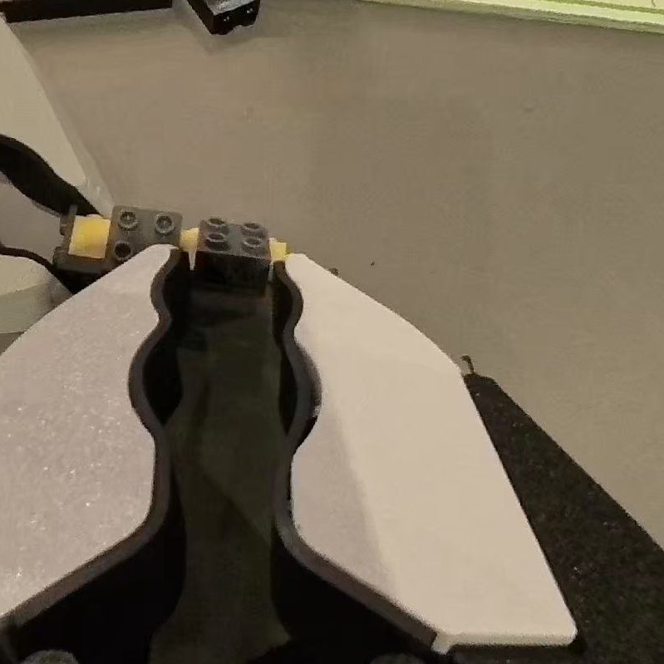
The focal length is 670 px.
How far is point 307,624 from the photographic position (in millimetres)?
75

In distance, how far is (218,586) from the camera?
0.143 metres

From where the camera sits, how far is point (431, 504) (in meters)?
0.079

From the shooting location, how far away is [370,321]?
10.7cm

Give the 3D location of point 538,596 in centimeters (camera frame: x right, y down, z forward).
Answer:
(1.9, 2.6, 7.1)

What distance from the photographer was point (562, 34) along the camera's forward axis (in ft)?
0.749

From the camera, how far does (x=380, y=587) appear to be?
0.227 ft

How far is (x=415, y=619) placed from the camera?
0.219ft

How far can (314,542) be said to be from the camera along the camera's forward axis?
0.072 metres

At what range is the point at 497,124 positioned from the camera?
208mm
